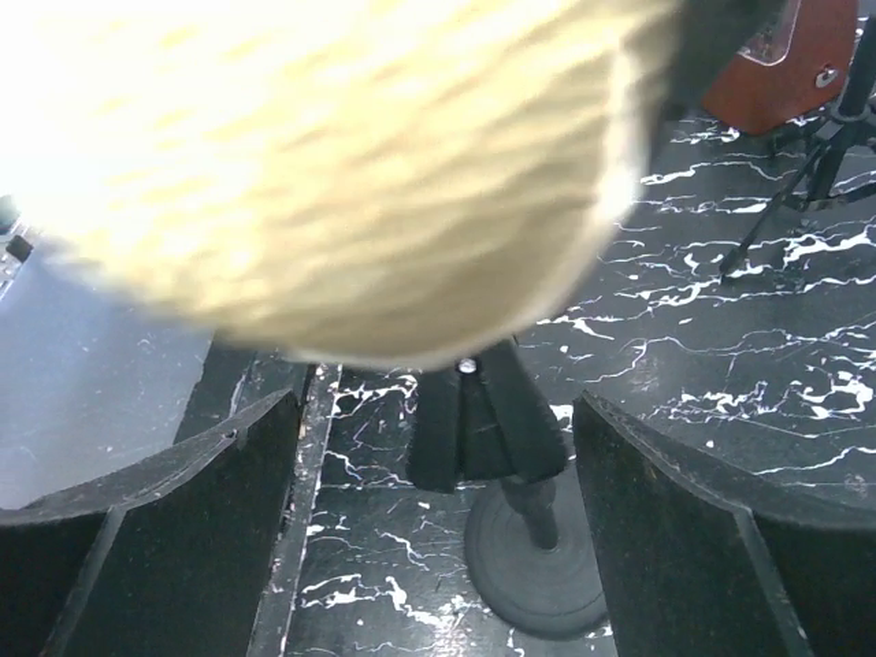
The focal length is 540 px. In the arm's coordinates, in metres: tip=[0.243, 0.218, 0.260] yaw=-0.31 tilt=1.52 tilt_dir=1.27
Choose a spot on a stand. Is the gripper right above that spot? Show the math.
Stand: pixel (846, 126)
Where the gripper would land: (532, 594)
Offset right in the image ≈ 0.252 m
Offset up in the image ≈ 0.256 m
Image right, in the arm's axes = (cos(yaw), sin(yaw)) = (cos(-0.31), sin(-0.31)) = (0.952, -0.305)
Image up, in the arm's axes = (-sin(yaw), cos(yaw)) = (0.305, 0.952)
Move = offset right * image right + offset up * image up = 0.252 * (0.952, -0.305) + 0.256 * (0.305, 0.952) = (0.318, 0.167) m
Goal = tip + move = (0.243, 0.218) + (0.318, 0.167) = (0.561, 0.385) m
Distance to move = sqrt(0.318^2 + 0.167^2) = 0.359 m
Lined up (within 0.02 m)? 0.359 >= 0.02, so no
